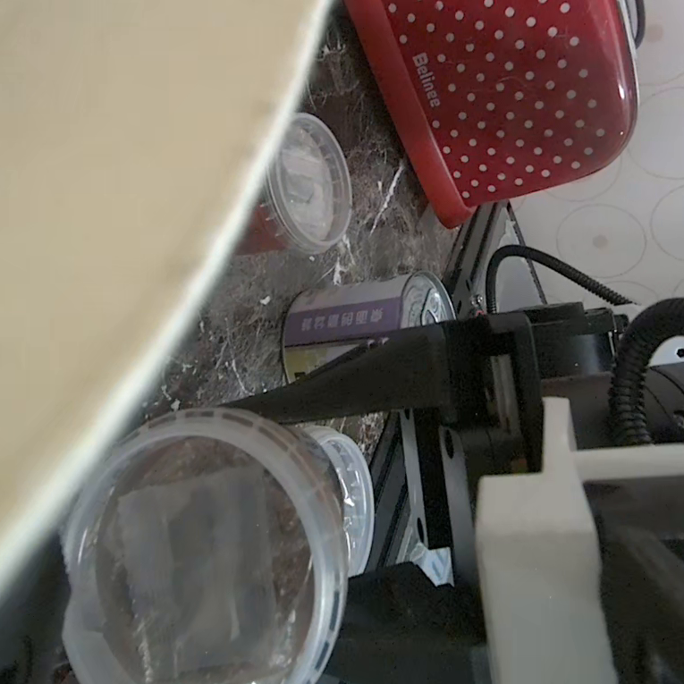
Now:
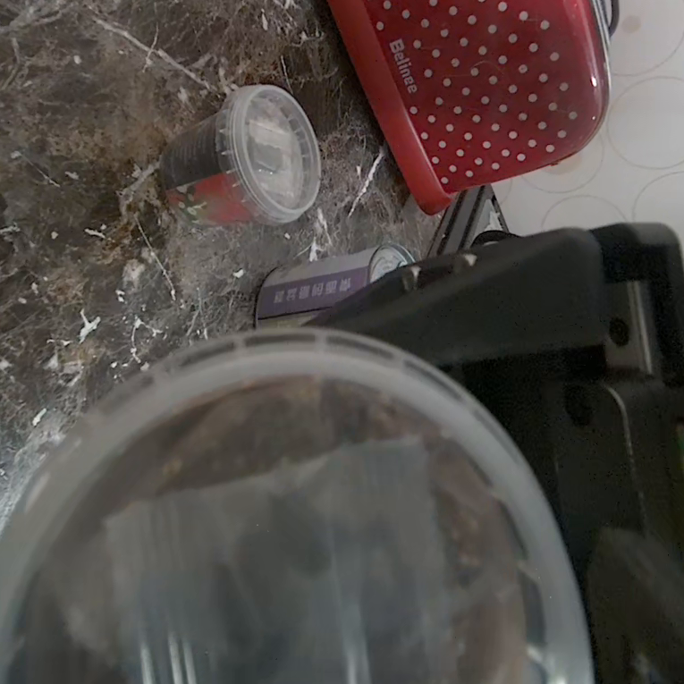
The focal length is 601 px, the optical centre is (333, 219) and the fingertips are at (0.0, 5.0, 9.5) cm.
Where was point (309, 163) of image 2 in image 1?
[340, 189]
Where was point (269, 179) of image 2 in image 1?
[302, 210]
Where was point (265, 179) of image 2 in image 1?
[298, 210]
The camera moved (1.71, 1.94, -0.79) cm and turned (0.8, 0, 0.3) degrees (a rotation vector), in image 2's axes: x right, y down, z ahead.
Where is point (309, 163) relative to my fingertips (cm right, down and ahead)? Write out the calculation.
Same point in image 1: (340, 189)
Lens distortion: small
With the camera's turn undone = (340, 189) rotated by (-0.8, 0, -0.3) degrees = (340, 197)
Shift in y = 197 - 163 = 34 px
Pixels from centre = 197 - 219 = -22 px
Depth = (focal length * move down - pixels from centre * move ahead) / shift = (601 * 1.94 - (-22) * (-0.79)) / 34 = (1165.94 - 17.38) / 34 = 1148.56 / 34 = 33.8 cm
Right of the camera ~ -1.3 cm
Down from the camera ~ -2.9 cm
Offset = (right, down, depth) - fingertips = (-1.3, -2.9, 33.8) - (0.0, 5.0, 9.5) = (-1.3, -7.9, 24.3) cm
Would the fingertips close on that exact spot? no
